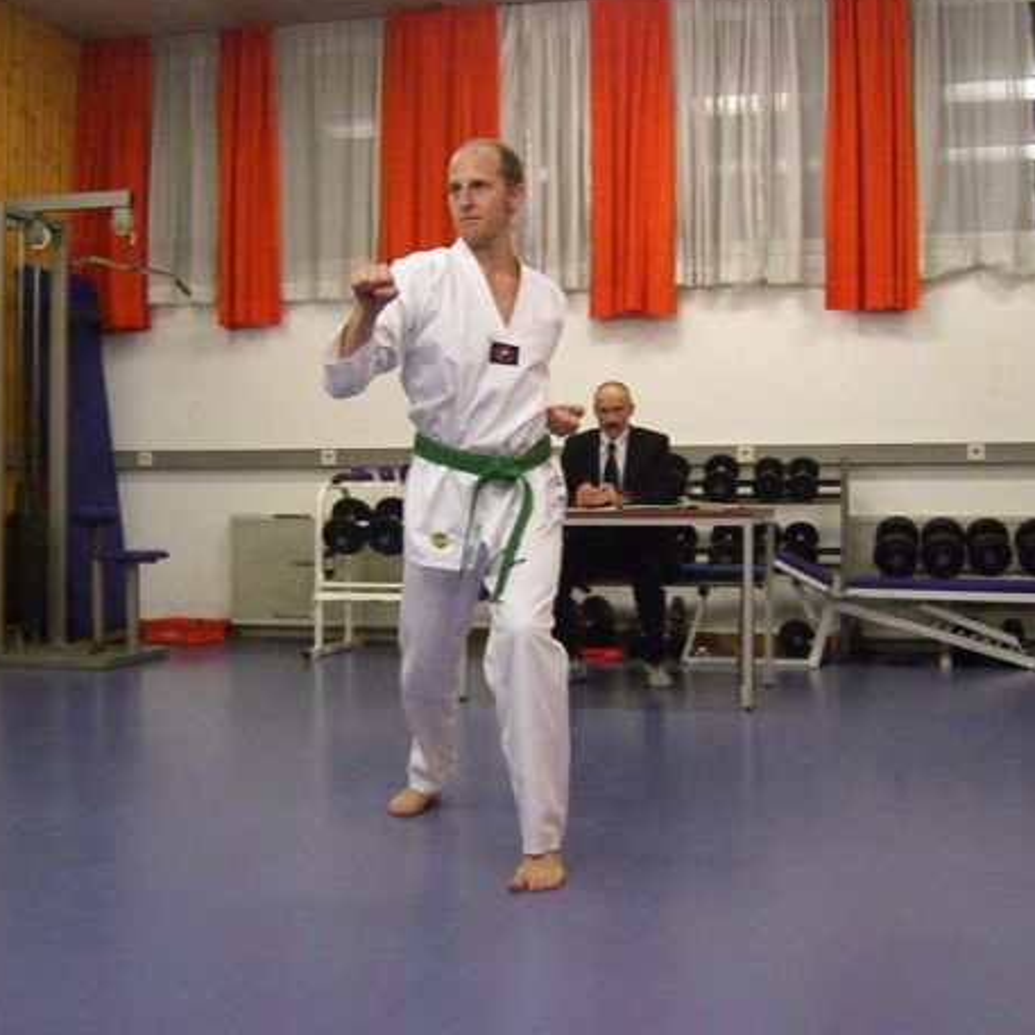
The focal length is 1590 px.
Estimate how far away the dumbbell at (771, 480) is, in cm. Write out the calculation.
Edge pixels: (768, 457), (768, 503)
Real size ≈ 22.2 cm
Size in pixels = 503 - 457 = 46 px
Depth = focal length · real size / size in pixels = 1590 · 22.2 / 46 = 767.3 cm
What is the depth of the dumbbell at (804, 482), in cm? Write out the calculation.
Edge pixels: (802, 456), (802, 502)
Real size ≈ 22.0 cm
Size in pixels = 502 - 456 = 46 px
Depth = focal length · real size / size in pixels = 1590 · 22.0 / 46 = 760.4 cm
